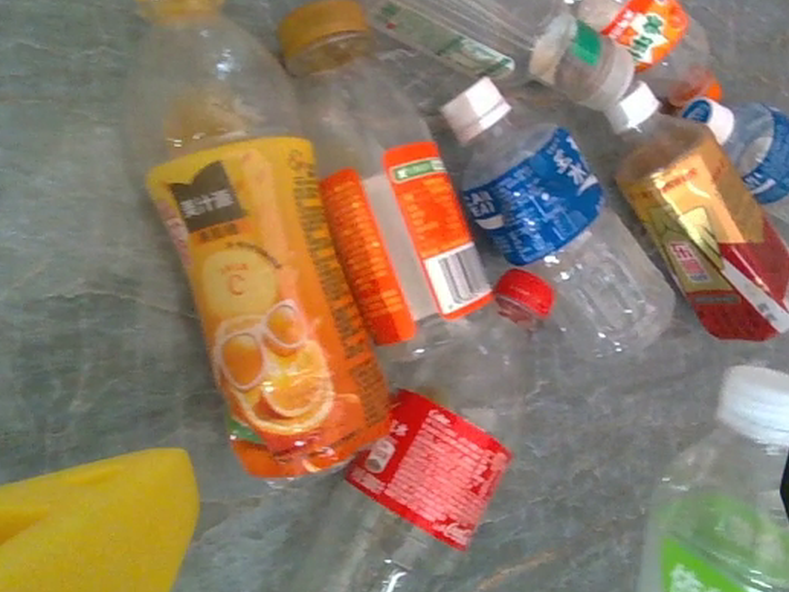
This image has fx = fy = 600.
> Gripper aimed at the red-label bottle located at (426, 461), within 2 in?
no
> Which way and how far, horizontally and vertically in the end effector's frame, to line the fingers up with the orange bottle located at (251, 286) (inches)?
left by 3.3 in, then down by 1.4 in
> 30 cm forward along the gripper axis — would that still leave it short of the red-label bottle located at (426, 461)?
no
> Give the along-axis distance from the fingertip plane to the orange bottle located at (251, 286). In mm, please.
115 mm
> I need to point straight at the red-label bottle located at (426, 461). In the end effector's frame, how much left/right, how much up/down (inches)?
left by 1.0 in, then down by 4.6 in
